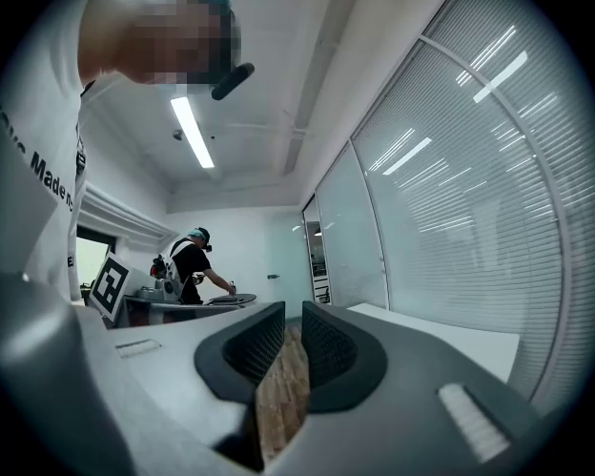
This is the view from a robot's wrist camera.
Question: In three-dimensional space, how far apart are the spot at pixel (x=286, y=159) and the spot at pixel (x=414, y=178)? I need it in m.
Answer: 2.95 m

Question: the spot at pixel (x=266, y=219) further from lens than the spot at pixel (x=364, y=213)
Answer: Yes

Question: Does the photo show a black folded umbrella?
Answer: No

